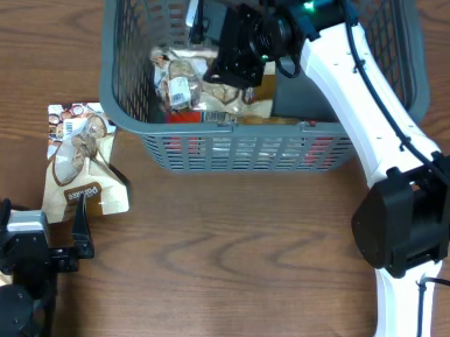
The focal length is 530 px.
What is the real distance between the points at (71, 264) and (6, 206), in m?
0.125
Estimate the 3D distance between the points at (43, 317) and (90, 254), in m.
0.129
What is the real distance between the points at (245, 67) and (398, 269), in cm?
34.3
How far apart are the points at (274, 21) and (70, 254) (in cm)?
38.4
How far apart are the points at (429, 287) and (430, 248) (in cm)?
6.8
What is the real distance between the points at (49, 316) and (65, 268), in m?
0.078
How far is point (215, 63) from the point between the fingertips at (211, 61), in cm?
8.8
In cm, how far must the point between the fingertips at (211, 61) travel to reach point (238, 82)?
9.1
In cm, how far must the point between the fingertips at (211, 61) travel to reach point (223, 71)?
9.4
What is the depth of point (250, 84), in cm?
74.9
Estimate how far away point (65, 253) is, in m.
0.687
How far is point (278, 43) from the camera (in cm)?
61.2
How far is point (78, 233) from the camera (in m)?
0.699
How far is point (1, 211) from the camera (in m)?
0.724
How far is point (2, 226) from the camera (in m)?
0.745
